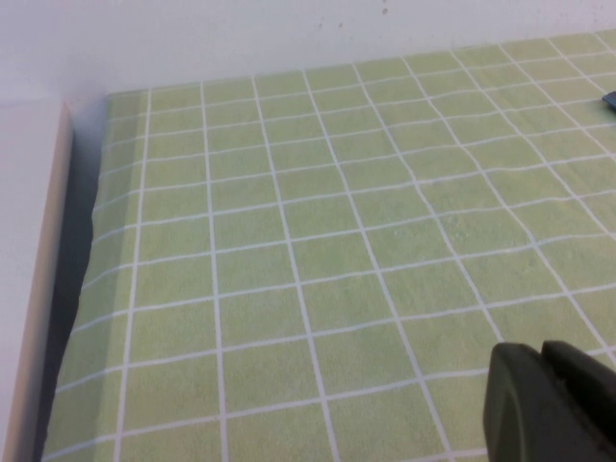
**Question:** How far into the scene is the spot at pixel (91, 287), counting from the camera in m? Roughly is fine. Format: JSON
**Answer:** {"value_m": 0.38}

**Question:** i need the depth for the spot at pixel (320, 442)
Answer in m. Roughly is fine. Format: JSON
**Answer:** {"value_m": 0.28}

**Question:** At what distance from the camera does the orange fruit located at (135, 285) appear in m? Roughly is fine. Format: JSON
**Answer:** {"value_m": null}

